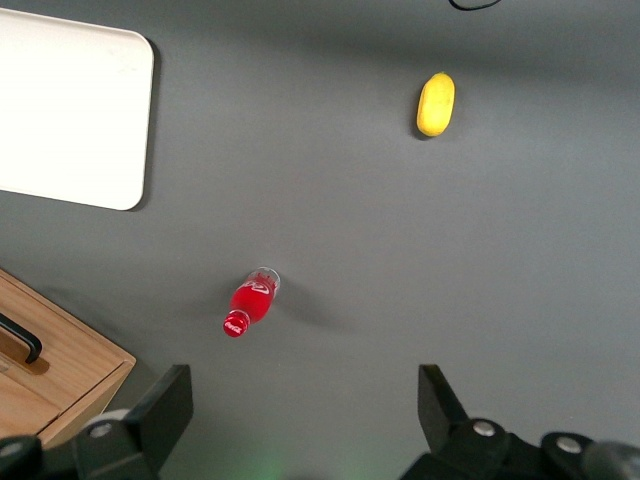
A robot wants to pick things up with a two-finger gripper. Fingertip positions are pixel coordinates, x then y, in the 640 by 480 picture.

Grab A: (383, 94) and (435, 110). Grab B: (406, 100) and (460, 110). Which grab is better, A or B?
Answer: B

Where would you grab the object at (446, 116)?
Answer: [[412, 101], [454, 109]]

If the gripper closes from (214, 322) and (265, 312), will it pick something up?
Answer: Yes

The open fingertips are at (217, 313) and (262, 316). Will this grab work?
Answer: Yes

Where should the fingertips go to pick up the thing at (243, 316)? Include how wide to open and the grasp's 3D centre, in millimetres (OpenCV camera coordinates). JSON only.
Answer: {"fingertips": [[222, 307], [257, 328]], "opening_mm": 50, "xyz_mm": [-106, 97, 481]}

